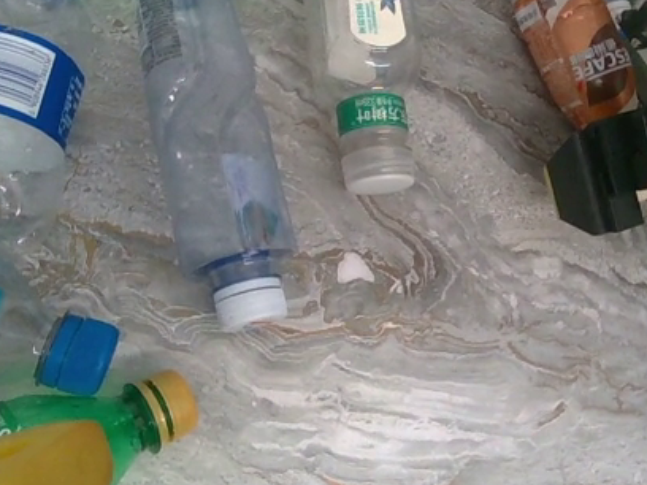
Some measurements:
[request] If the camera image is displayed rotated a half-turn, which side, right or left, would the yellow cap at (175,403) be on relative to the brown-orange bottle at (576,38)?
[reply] right
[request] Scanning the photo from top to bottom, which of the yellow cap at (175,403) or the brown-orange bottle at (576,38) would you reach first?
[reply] the brown-orange bottle
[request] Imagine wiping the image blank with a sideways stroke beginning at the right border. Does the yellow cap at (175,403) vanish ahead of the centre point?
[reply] no
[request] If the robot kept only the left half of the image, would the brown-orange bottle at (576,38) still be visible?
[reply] no
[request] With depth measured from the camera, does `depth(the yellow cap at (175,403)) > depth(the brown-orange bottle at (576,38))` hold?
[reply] no
